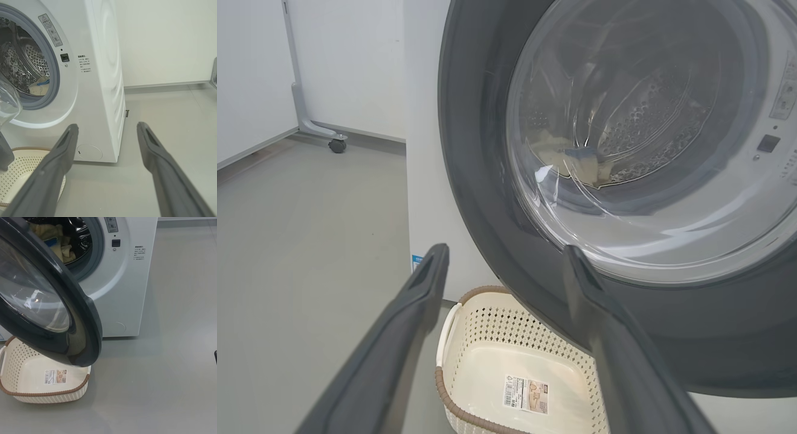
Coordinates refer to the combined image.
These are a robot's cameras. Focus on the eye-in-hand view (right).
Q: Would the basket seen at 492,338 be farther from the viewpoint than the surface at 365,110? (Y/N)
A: N
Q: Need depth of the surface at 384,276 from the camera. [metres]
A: 0.680
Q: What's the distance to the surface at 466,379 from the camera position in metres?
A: 0.523
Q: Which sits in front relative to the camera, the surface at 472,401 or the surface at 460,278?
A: surface at 472,401
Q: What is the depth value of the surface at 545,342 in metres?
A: 0.574
